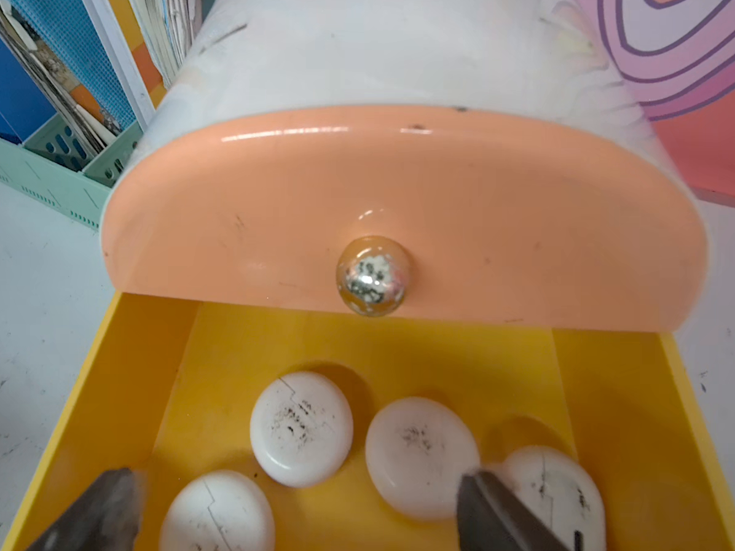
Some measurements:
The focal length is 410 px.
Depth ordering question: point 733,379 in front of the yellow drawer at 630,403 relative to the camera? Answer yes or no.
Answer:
no
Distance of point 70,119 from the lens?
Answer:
Somewhere near 33.0 centimetres.
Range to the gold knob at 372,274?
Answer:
Looks like 12.4 centimetres.
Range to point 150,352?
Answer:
I'd say 19.3 centimetres.
